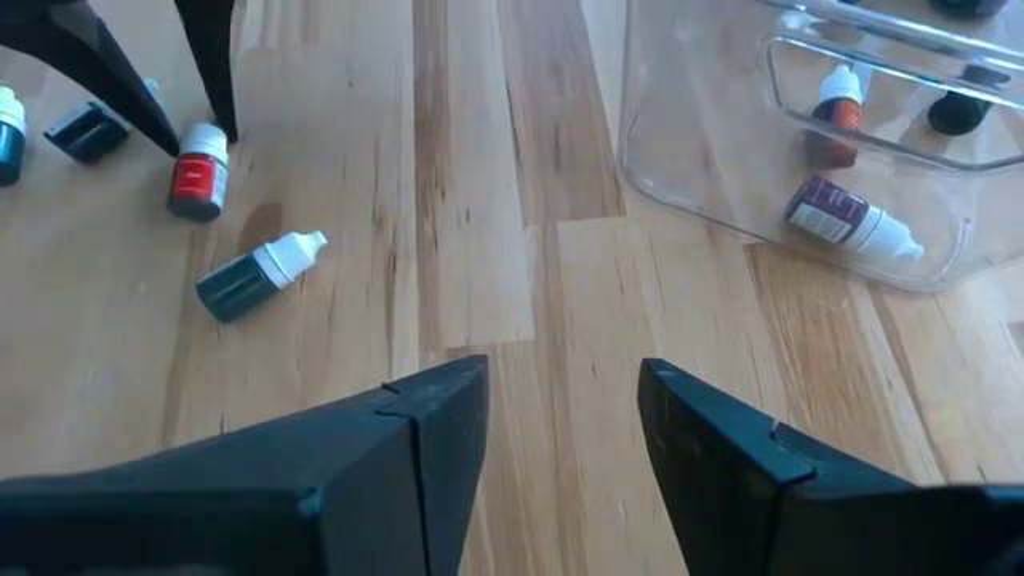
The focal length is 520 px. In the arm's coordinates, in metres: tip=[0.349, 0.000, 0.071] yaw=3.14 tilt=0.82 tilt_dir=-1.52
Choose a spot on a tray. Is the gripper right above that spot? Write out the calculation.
Tray: at (703, 176)
Spot straight below the gripper: (565, 445)
Error right in the image ≈ 0.063 m
Error up in the image ≈ 0.111 m
Image right, in the arm's axes = (cos(yaw), sin(yaw)) = (cos(3.14), sin(3.14)) = (-1.000, 0.002)
Image up, in the arm's axes = (-sin(yaw), cos(yaw)) = (-0.002, -1.000)
Move = error right × image right + error up × image up = 0.063 × (-1.000, 0.002) + 0.111 × (-0.002, -1.000) = (-0.063, -0.111) m
Goal = tip + move = (0.349, 0.000) + (-0.063, -0.111) = (0.286, -0.111) m
Distance to move = √((-0.063)² + (-0.111)²) = 0.128 m
Lined up (within 0.02 m)? 0.128 ≥ 0.02, so no
